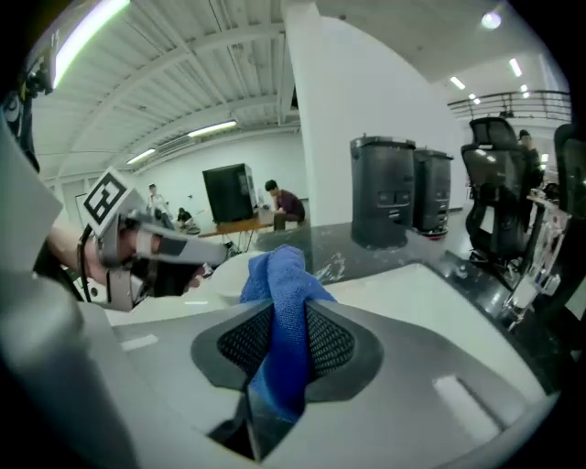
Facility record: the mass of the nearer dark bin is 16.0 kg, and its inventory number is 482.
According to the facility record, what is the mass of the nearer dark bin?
16.0 kg
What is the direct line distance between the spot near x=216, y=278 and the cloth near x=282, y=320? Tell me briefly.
Approximately 0.3 feet.
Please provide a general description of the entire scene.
The photograph shows a wide-angle view of a bright indoor workspace, with a gripper in the foreground holding a blue item. A second device bearing a black-and-white square marker is visible on the left, while two dark bins and black office chairs stand on the right. Several people are present in the background beneath a white ceiling with long lights.
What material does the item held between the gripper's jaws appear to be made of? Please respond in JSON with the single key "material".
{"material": "fabric"}
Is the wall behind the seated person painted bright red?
No, the wall behind the seated person is white.
